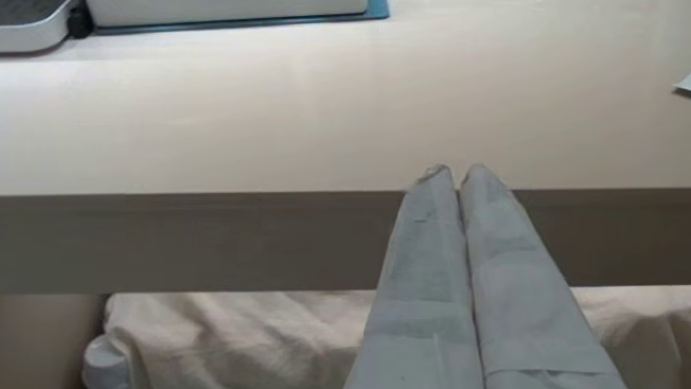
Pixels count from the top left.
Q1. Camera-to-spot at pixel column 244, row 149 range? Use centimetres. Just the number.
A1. 52.9

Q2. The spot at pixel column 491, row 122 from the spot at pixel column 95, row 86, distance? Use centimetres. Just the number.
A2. 34.5

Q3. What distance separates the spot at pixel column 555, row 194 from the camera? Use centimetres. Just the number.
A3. 47.0

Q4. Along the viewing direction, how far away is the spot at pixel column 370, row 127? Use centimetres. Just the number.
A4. 54.6

